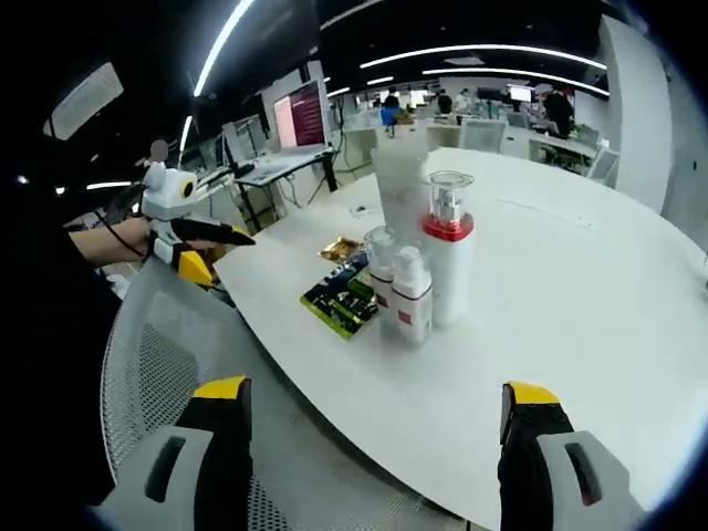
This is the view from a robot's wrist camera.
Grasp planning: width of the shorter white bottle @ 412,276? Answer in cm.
3.4 cm
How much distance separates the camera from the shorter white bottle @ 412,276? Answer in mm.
181 mm
